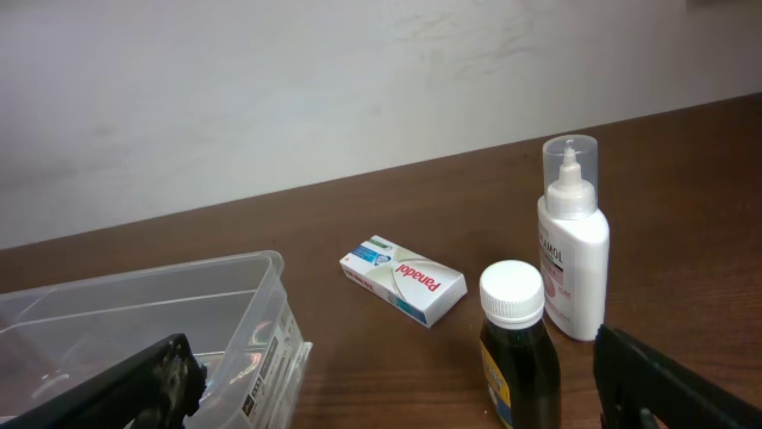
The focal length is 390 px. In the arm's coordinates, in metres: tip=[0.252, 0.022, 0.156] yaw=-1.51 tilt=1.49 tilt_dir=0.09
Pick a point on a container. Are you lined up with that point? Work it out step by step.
Container: pixel (519, 358)
Going straight down, the gripper lands: below the picture
Gap right in the picture ≈ 0.048 m
Gap up in the picture ≈ 0.067 m
Picture right, in the arm's axes = (cos(yaw), sin(yaw)) = (cos(-1.51), sin(-1.51)) = (0.061, -0.998)
Picture up, in the arm's axes = (-sin(yaw), cos(yaw)) = (0.998, 0.061)
Move = gap right × picture right + gap up × picture up = 0.048 × (0.061, -0.998) + 0.067 × (0.998, 0.061) = (0.070, -0.044) m
Target = tip + move = (0.252, 0.022) + (0.070, -0.044) = (0.322, -0.022) m
Distance to move = √(0.070² + (-0.044)²) = 0.083 m
Lined up (within 0.02 m)? 0.083 ≥ 0.02, so no
